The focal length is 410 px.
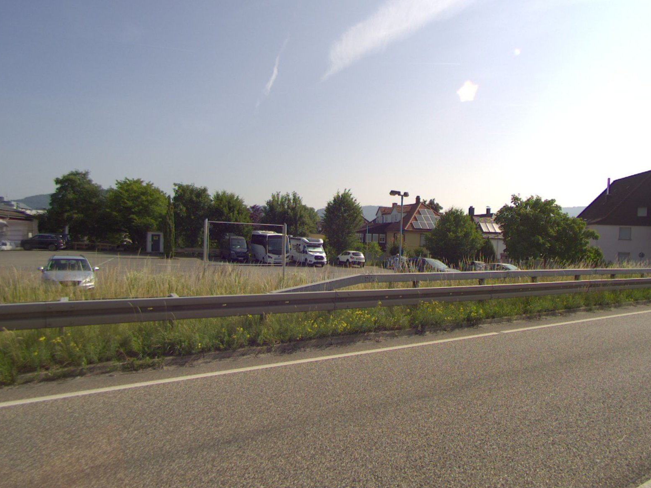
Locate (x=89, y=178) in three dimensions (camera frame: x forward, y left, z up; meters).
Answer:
(53.93, 31.49, 8.35)

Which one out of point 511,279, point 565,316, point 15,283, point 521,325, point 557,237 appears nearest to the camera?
point 521,325

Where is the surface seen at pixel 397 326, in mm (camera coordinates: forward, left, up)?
(7218, -1261, -1393)

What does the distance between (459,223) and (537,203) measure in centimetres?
2285

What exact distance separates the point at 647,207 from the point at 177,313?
61.6 meters

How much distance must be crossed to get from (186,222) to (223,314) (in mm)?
43945

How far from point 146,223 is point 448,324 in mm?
48958

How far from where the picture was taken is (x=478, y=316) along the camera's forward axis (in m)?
8.41

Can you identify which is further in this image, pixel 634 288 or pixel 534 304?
pixel 634 288

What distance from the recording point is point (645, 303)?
38.0ft

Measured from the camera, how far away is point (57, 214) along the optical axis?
166ft

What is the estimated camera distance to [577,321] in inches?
336

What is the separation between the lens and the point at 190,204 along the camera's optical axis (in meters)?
48.1

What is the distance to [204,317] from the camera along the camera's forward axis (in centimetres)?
609

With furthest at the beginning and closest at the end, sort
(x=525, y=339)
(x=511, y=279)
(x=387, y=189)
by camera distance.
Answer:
1. (x=387, y=189)
2. (x=511, y=279)
3. (x=525, y=339)

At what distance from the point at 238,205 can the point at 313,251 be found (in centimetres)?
1501

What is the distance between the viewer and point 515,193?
26.9m

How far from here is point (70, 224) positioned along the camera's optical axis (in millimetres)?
49012

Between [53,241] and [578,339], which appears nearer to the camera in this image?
[578,339]

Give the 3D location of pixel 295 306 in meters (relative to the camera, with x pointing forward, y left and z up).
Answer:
(6.43, 0.47, -0.95)

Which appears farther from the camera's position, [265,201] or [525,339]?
[265,201]

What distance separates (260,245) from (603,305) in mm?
34058

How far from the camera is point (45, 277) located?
13.5m
